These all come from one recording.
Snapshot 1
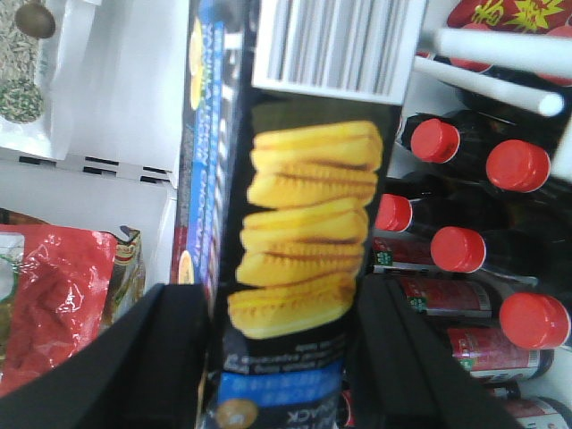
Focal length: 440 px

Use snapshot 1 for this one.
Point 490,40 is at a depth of 16.4cm.
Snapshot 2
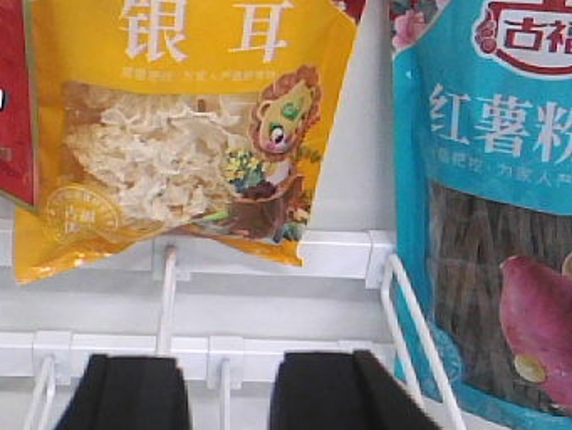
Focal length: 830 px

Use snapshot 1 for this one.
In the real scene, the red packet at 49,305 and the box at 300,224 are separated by 29.4cm, point to point.
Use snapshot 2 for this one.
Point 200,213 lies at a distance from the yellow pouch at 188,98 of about 7.4cm.
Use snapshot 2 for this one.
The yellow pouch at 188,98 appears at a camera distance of 42.5cm.
